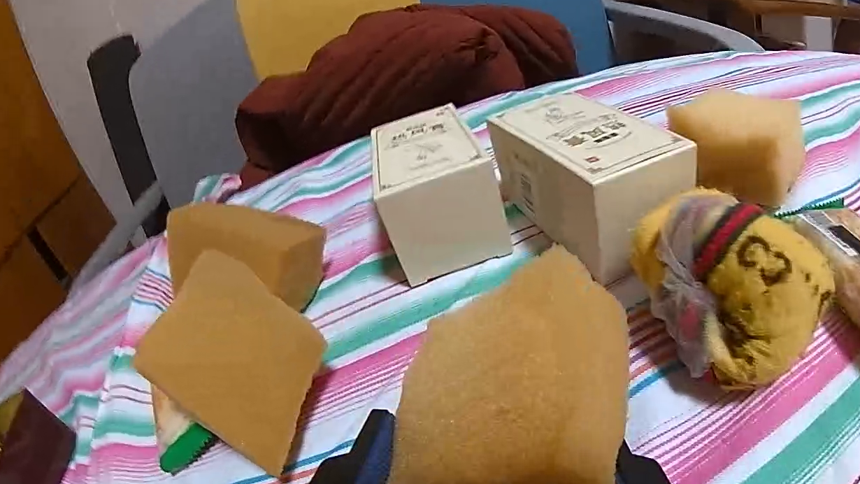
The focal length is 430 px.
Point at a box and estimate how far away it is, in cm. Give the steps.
Location: (438, 194)
Endpoints: (378, 212), (494, 172)
Span in pixels = sqrt((494 - 378)**2 + (212 - 172)**2) = 123 px
Physical span ~ 5.1 cm
Depth = focal length * physical span / span in pixels = 430 * 5.1 / 123 = 17.8 cm
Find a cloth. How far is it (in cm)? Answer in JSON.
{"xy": [410, 59], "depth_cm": 44.1}
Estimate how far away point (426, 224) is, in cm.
17.9
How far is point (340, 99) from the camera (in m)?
0.482
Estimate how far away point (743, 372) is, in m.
0.107
